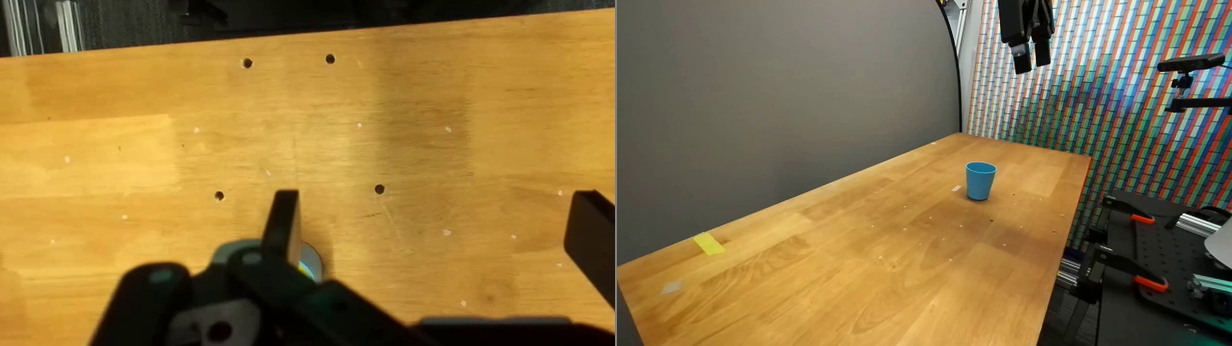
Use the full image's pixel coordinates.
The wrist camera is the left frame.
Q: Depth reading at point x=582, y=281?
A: 45 cm.
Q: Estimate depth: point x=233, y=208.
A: 51 cm.
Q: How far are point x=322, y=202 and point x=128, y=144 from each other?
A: 21 cm.
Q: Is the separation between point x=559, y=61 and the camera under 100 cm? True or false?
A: True.
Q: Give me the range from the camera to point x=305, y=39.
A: 50 cm.
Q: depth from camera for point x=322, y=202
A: 50 cm.
